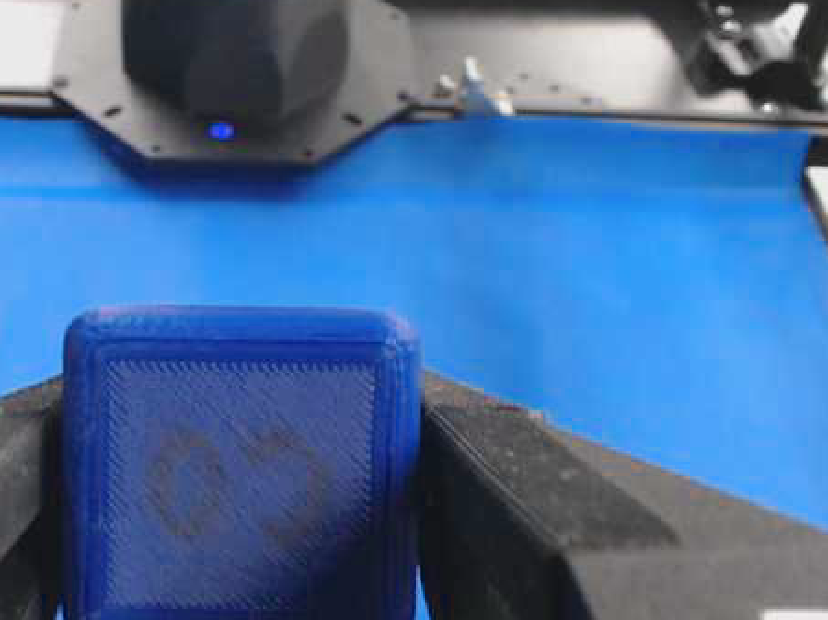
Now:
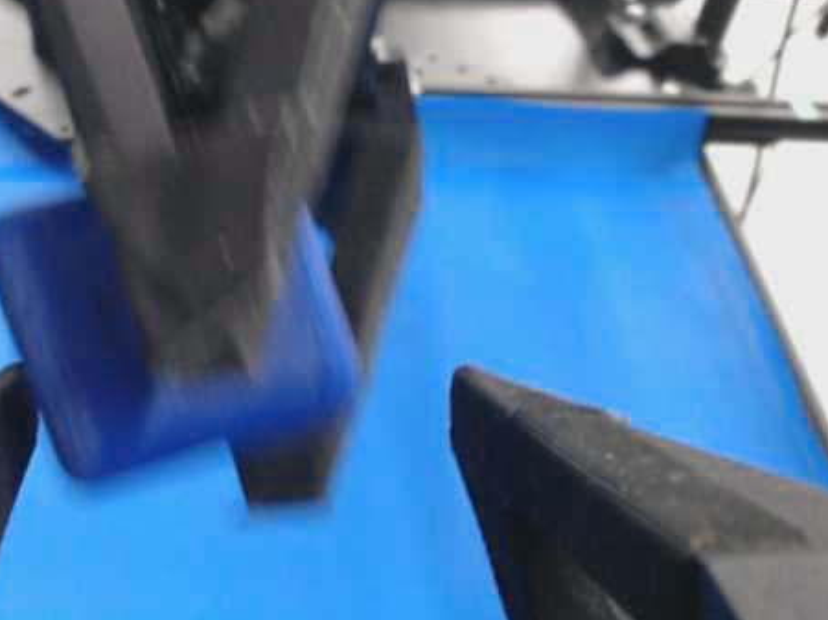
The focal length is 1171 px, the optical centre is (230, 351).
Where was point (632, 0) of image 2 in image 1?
[728, 17]
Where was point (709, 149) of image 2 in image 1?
[812, 173]
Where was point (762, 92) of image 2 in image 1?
out of view
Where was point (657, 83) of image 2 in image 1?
[755, 103]
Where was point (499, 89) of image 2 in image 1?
[592, 108]
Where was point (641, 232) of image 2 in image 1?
[739, 258]
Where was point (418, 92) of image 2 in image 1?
[510, 112]
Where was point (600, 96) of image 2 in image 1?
[696, 116]
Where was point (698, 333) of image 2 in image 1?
[800, 364]
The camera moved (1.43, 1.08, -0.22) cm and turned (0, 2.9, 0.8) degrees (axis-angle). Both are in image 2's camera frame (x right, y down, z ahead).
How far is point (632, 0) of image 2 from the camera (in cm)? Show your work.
Same point in image 1: (728, 17)
Lens distortion: small
Without the rotation = (728, 17) rotated by (0, -2.9, -0.8) degrees = (655, 17)
Parallax in x = 655 - 632 = 23 px
Pixels from centre = 655 - 230 = 425 px
Depth = (focal length * move right - pixels from centre * move ahead) / parallax = (1171 * 1.43 - 425 * (-0.22)) / 23 = (1674.53 - (-93.5)) / 23 = 1768.03 / 23 = 76.9 cm
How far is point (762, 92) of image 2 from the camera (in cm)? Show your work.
Same point in image 1: out of view, so can't triangulate
Depth by eye ~ 70.6 cm
